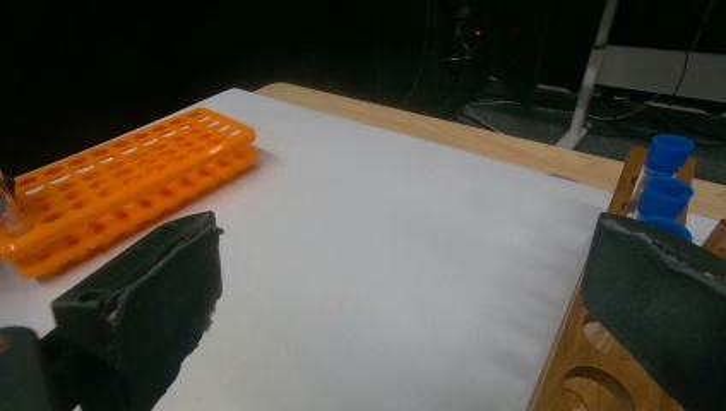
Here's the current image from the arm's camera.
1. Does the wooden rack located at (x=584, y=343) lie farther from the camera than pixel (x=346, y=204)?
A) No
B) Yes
A
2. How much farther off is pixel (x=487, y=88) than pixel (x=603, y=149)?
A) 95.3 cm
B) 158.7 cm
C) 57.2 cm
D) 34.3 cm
C
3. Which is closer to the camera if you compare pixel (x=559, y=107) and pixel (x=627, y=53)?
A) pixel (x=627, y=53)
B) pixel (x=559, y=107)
A
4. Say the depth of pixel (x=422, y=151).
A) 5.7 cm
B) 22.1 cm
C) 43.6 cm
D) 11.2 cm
C
